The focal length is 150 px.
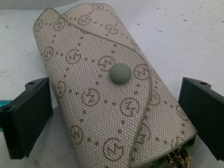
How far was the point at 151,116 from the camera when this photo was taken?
69mm

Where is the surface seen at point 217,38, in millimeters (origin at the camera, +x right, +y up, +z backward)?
(86, 37, -130)

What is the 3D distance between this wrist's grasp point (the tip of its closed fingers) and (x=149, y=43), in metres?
0.05

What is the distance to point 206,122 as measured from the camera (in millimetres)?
74

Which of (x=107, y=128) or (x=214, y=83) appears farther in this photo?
(x=214, y=83)

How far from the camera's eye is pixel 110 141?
6.3 cm

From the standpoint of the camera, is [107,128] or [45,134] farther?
[45,134]

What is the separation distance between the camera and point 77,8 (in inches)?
3.88

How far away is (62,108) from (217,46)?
127mm

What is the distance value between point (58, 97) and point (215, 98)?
0.07 meters

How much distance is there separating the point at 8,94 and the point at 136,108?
0.287ft

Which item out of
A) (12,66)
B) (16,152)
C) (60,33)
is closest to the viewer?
(16,152)

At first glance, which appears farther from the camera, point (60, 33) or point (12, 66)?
point (12, 66)

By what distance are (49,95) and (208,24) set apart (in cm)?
14.2

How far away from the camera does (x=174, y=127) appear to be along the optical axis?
0.07 meters

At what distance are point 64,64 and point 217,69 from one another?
0.11 m

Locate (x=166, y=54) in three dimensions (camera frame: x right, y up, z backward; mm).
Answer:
(42, 22, -120)

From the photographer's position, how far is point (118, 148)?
2.42 inches

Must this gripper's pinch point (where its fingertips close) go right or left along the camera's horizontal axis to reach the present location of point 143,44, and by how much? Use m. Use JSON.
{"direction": "right", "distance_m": 0.024}

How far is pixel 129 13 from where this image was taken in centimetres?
13.8

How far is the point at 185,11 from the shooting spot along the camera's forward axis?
142 mm

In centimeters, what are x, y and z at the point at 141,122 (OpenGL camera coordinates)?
(1.2, -1.6, -6.5)

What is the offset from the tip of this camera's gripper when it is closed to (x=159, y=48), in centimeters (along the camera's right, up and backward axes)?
(3.6, 3.5, -0.8)

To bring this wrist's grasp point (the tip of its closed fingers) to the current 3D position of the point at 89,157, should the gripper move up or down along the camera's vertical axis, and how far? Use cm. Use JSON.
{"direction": "down", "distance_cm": 2.3}

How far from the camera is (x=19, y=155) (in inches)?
2.35

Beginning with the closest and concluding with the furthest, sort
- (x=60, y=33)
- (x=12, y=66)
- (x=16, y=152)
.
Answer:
(x=16, y=152), (x=60, y=33), (x=12, y=66)

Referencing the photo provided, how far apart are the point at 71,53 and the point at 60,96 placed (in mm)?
23
